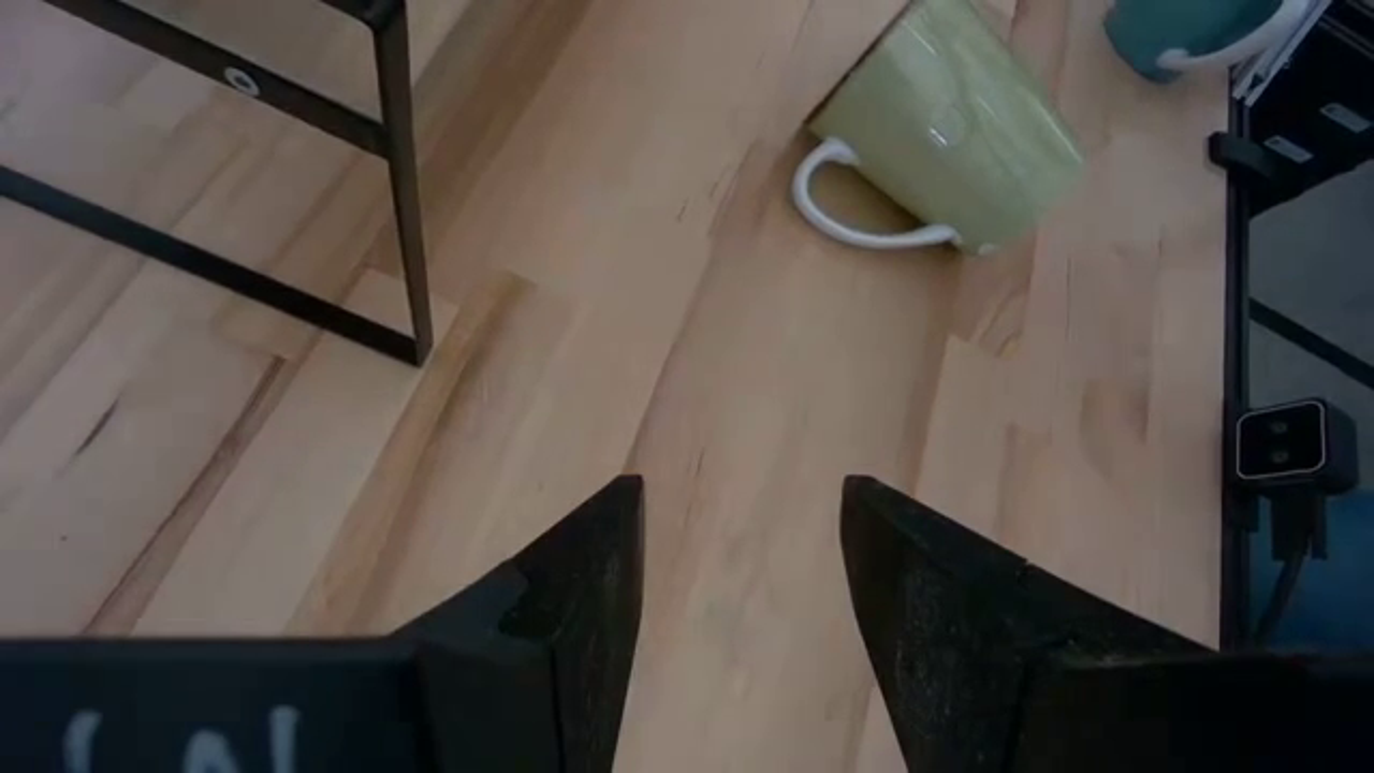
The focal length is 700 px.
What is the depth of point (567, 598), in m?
0.067
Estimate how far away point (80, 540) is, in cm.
24.0
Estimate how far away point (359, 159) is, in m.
0.314
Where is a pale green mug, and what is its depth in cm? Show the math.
Pixel: (947, 127)
Edges: (849, 77), (1024, 232)
Span in the image = √((1024 - 849)² + (232 - 77)²) = 234 px
Real span ≈ 11.9 cm
Depth = focal length · real span / span in the image = 700 · 11.9 / 234 = 35.6 cm
